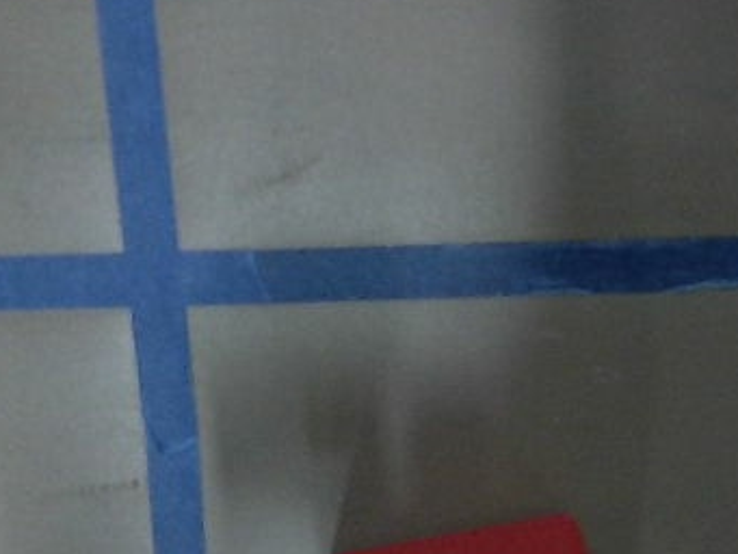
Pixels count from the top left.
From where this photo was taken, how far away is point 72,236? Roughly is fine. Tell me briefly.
The depth is 18 centimeters.
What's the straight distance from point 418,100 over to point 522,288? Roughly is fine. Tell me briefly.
Best guess: 4 centimeters.
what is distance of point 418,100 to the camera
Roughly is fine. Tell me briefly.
It's 17 centimeters away.
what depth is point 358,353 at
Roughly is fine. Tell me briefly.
Its depth is about 18 centimeters.
